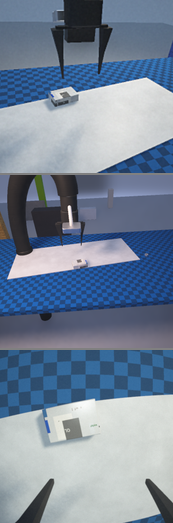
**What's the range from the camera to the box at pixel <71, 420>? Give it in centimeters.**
17.5

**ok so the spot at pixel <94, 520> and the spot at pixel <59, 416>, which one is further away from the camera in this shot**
spot at pixel <94, 520>

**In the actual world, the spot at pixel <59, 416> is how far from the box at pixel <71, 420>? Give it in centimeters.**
1.7

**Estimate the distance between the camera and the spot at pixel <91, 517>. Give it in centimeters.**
24.9

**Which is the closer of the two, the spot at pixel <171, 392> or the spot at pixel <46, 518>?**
spot at pixel <171, 392>

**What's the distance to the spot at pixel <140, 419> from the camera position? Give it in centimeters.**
19.6

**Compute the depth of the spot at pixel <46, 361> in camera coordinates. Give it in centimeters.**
17.5

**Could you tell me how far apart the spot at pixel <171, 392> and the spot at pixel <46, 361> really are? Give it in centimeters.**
19.6

